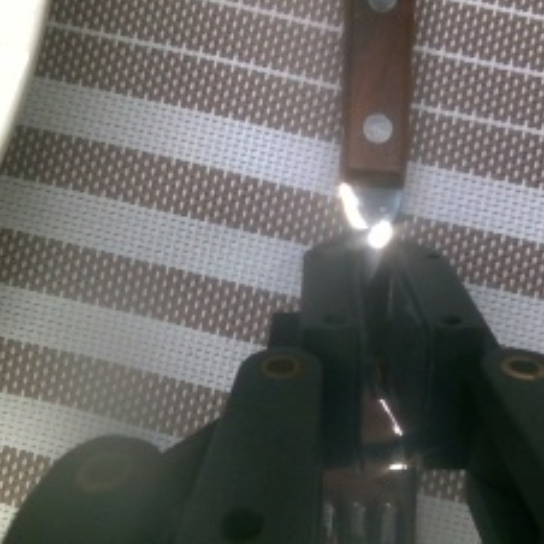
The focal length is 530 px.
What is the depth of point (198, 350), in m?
0.11
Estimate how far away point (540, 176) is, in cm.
11.0
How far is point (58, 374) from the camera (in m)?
0.11
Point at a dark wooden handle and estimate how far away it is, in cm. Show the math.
Location: (383, 121)
Endpoints: (345, 74), (410, 77)
Apparent size = sqrt((410 - 345)**2 + (77 - 74)**2) = 65 px
Real size ~ 1.1 cm
Distance = focal length * real size / apparent size = 530 * 1.1 / 65 = 9.0 cm
